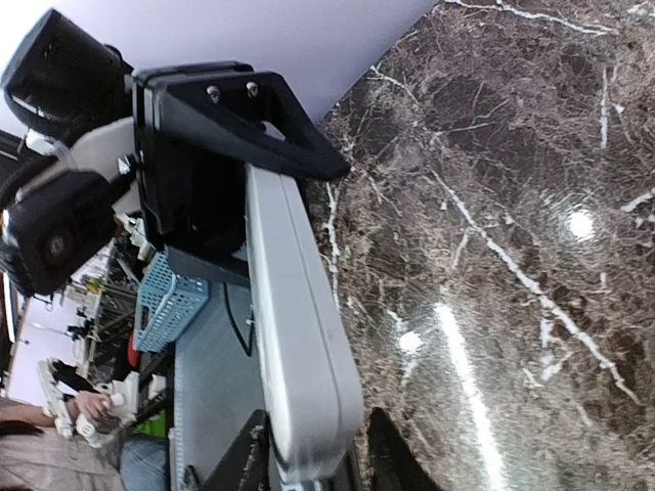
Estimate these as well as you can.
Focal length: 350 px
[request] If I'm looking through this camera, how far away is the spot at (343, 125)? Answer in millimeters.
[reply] That's 505 millimeters.
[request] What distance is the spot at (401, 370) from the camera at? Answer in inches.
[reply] 11.6 inches, roughly.
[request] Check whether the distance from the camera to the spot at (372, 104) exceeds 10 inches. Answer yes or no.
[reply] yes
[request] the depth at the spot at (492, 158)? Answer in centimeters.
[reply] 28.8 centimeters.
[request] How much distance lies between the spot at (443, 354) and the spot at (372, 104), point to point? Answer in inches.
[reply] It's about 13.8 inches.
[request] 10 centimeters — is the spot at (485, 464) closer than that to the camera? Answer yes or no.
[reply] no
